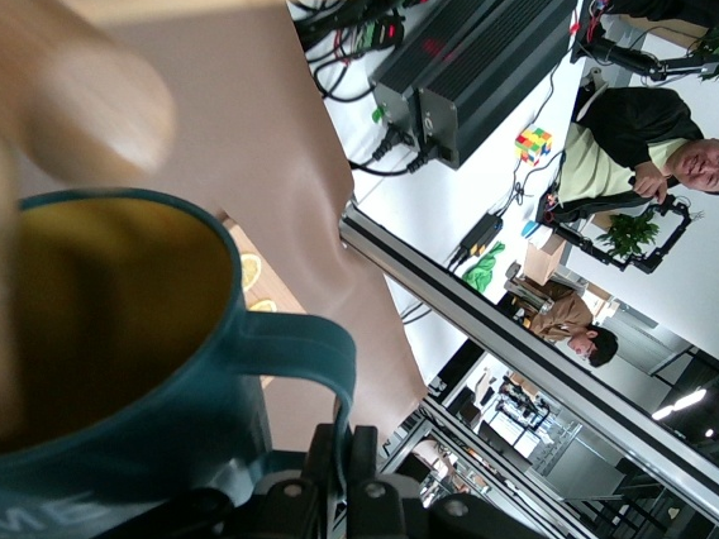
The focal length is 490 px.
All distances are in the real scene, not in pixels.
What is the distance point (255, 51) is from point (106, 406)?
1.240 ft

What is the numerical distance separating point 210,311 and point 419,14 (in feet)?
1.814

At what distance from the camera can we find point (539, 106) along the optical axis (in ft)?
3.407

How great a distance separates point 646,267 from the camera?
1.524 meters

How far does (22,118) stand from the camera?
0.078m

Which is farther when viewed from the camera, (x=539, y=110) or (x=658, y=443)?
(x=539, y=110)

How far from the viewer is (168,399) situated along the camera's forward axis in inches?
3.77

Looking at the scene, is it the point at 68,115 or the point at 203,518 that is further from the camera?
the point at 203,518

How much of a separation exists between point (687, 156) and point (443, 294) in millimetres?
1612

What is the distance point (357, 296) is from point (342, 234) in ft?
0.677

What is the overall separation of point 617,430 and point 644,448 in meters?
0.029

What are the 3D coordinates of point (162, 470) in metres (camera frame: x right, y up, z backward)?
(-0.042, -0.043, -0.105)

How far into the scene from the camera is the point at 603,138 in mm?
1698

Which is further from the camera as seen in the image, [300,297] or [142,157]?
[300,297]

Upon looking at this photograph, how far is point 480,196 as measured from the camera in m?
1.082

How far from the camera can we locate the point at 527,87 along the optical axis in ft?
2.111

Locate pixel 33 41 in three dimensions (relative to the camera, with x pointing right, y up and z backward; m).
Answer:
(-0.049, 0.034, -0.076)

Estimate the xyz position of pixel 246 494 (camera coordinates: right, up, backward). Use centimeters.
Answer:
(-3.3, -6.6, -14.2)

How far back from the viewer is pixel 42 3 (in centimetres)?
8.0

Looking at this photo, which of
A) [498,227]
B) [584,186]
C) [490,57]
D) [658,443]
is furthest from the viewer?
[584,186]

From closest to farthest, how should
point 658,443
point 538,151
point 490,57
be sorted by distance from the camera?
1. point 658,443
2. point 490,57
3. point 538,151

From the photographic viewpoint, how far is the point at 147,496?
0.356ft

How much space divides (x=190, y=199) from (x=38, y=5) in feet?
1.382
